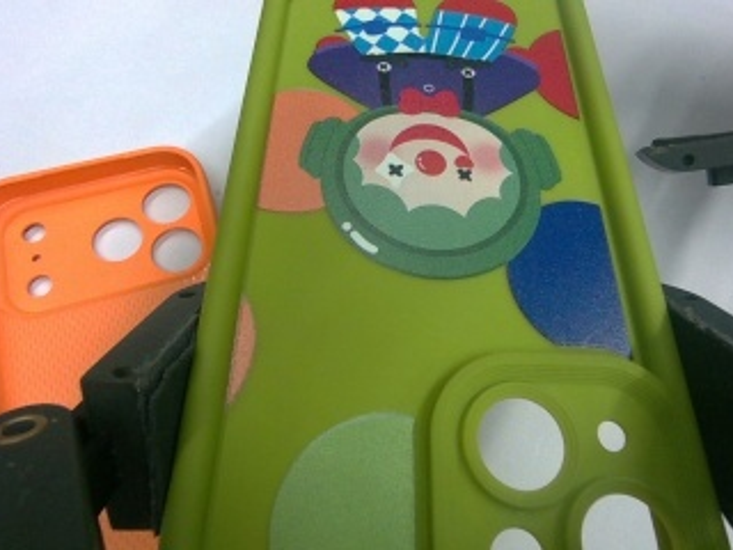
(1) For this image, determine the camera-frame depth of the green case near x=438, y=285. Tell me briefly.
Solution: Maybe 7.5 centimeters.
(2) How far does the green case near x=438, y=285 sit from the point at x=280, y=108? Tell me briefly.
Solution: Looks like 4.3 centimeters.
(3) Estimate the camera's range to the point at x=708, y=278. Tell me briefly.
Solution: Somewhere near 18.3 centimeters.
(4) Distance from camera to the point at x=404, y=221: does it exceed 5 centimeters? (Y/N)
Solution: Y
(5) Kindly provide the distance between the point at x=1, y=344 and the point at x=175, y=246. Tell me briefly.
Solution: 5.8 centimeters
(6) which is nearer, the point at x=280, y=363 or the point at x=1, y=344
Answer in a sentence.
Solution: That's the point at x=280, y=363.
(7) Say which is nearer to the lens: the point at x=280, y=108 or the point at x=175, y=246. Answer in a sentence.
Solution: The point at x=280, y=108 is closer to the camera.
